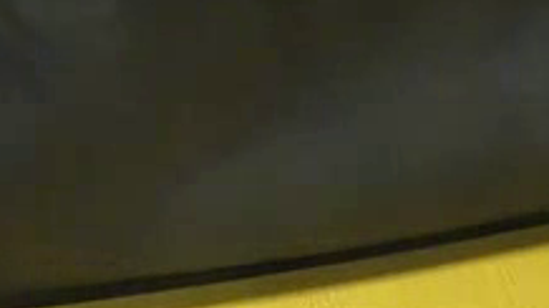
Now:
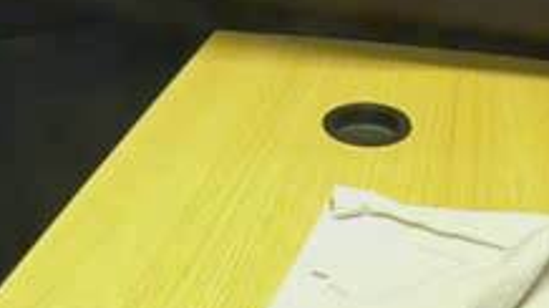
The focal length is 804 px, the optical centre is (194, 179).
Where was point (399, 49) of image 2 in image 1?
[139, 300]
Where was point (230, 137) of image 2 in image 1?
out of view
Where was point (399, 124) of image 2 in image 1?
out of view
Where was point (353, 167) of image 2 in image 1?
out of view
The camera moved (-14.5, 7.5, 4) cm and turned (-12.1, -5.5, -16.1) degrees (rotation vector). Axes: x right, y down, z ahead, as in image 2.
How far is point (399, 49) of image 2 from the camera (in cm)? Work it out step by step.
In image 1: (139, 300)
Lens distortion: too large to triangulate
Depth ~ 55.7 cm
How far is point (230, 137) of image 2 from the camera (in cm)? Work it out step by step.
In image 1: out of view, so can't triangulate
Depth ~ 46.4 cm
